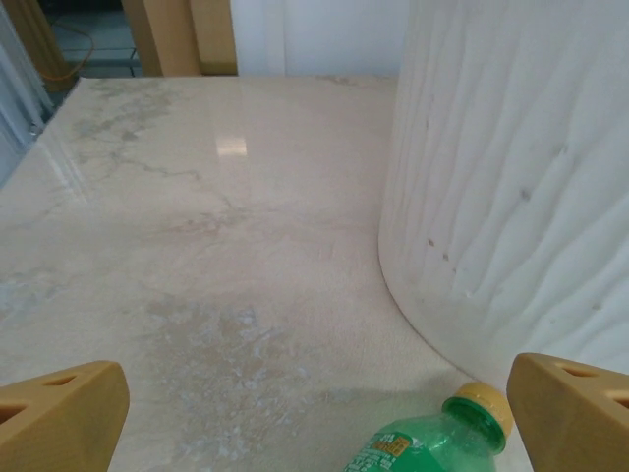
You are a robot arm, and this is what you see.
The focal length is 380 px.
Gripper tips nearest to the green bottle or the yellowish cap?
The green bottle.
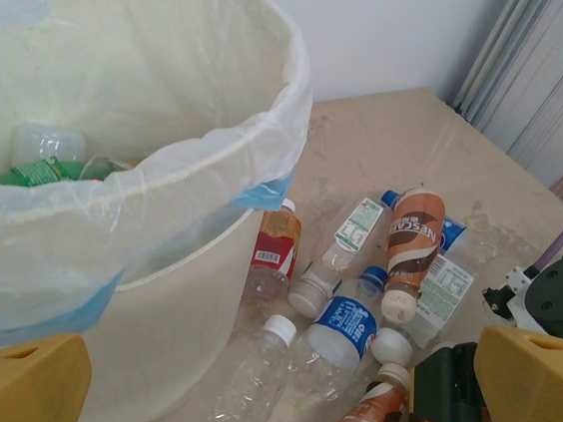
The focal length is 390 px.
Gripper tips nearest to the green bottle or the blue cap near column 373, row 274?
The green bottle.
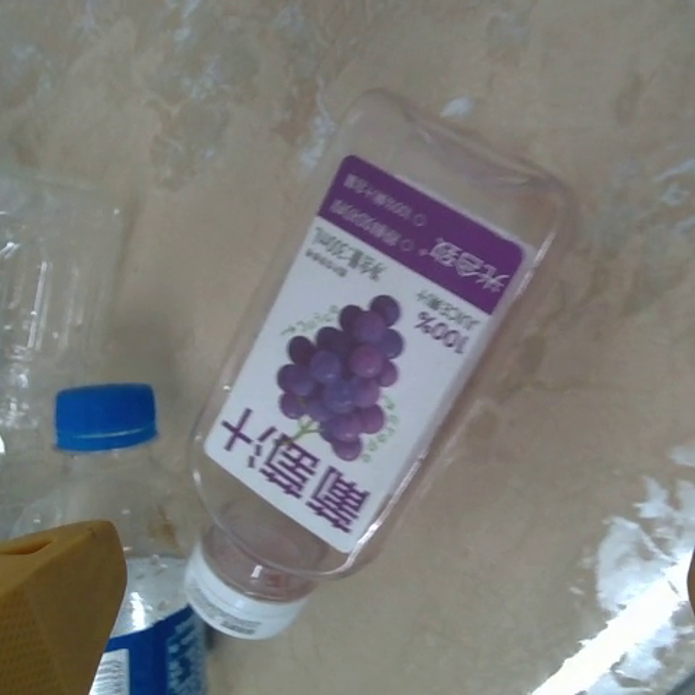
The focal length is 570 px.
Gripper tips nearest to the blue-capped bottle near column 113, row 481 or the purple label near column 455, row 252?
The purple label.
